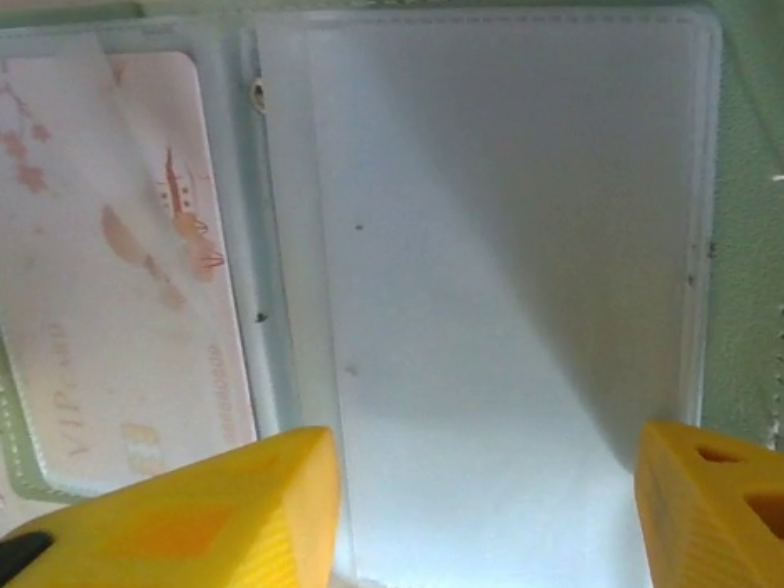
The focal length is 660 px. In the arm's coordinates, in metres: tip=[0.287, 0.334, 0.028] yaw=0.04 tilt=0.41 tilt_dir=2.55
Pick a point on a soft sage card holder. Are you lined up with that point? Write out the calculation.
Soft sage card holder: at (771, 2)
Where the gripper would land: (500, 435)
Error right in the picture ≈ 0.032 m
Error up in the picture ≈ 0.061 m
Picture right, in the arm's axes = (cos(yaw), sin(yaw)) = (cos(0.04), sin(0.04)) = (0.999, 0.040)
Picture up, in the arm's axes = (-sin(yaw), cos(yaw)) = (-0.040, 0.999)
Move = error right × picture right + error up × picture up = 0.032 × (0.999, 0.040) + 0.061 × (-0.040, 0.999) = (0.030, 0.062) m
Target = tip + move = (0.287, 0.334) + (0.030, 0.062) = (0.317, 0.396) m
Length of the move = √(0.030² + 0.062²) = 0.069 m
Lined up (within 0.02 m)? 0.069 ≥ 0.02, so no
